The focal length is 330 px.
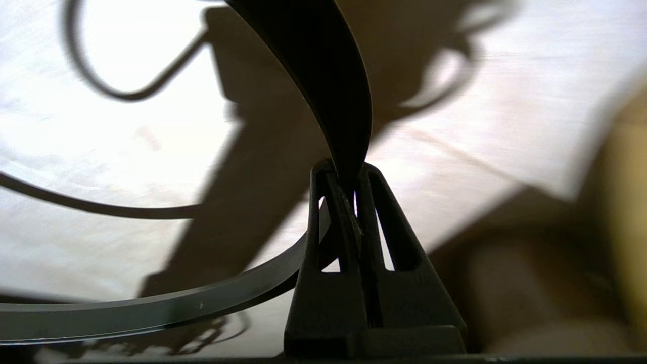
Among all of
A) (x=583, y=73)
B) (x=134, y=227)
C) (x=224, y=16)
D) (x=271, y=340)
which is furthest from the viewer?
(x=271, y=340)

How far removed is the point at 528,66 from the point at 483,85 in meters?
0.030

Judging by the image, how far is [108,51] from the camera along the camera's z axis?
0.171 meters

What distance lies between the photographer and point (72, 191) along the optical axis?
0.798 ft

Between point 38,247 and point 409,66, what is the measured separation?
13.54 inches

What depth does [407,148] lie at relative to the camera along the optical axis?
0.836 feet

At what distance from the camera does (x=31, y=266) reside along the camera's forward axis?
1.010ft

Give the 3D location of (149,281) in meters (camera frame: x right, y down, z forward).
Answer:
(-0.190, 0.111, 0.357)

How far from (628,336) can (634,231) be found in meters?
0.095

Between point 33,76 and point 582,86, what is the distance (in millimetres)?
348

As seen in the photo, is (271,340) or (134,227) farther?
(271,340)

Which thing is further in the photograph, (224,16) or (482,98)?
(482,98)

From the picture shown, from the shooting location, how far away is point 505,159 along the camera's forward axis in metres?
0.279

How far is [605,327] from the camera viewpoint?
0.862ft

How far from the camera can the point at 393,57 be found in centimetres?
19.7

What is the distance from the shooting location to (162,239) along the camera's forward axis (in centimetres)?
30.1

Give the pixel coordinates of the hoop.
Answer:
(151, 309)

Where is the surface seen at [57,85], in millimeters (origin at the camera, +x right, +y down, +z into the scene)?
(-148, -53, 182)
